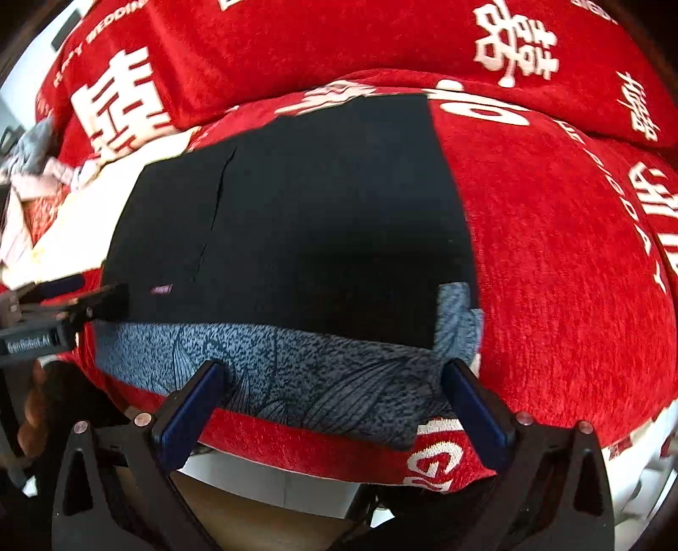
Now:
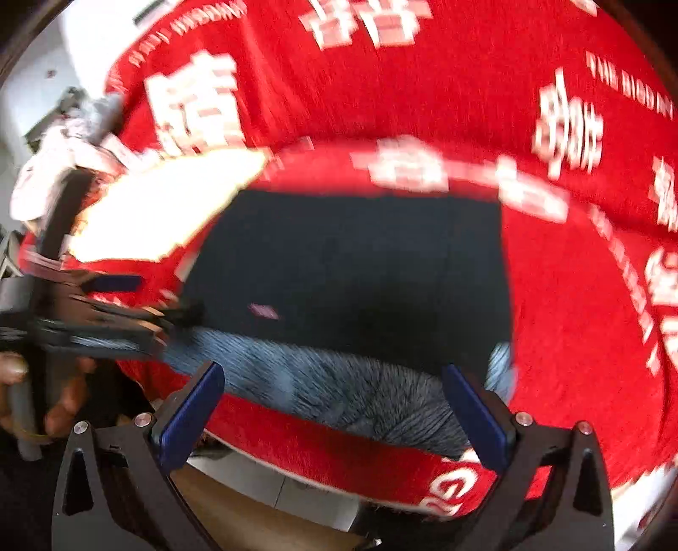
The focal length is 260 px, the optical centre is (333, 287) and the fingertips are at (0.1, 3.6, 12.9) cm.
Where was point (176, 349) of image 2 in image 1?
[109, 344]
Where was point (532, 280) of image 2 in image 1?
[490, 192]
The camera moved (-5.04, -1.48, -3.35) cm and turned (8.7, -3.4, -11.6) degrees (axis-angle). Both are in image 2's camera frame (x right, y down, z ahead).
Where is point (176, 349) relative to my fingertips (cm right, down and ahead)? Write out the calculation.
In image 1: (109, 344)
Lens distortion: too large to triangulate
Estimated depth ≈ 17.7 cm
Right of the camera ≈ -12.5 cm
Down from the camera ≈ 4.9 cm
Offset = (right, down, depth) - fingertips = (-12.5, 4.9, 17.7) - (0.1, 3.6, 12.9) = (-12.6, 1.3, 4.8) cm
Between the fingers? no
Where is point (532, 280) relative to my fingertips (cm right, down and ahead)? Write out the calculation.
In image 1: (490, 192)
Lens distortion: too large to triangulate
Estimated depth ≈ 20.2 cm
Right of the camera ≈ 19.7 cm
Down from the camera ≈ -0.7 cm
Offset = (right, down, depth) - fingertips = (19.7, -0.7, 20.2) - (0.1, 3.6, 12.9) = (19.6, -4.3, 7.3) cm
Between the fingers? no
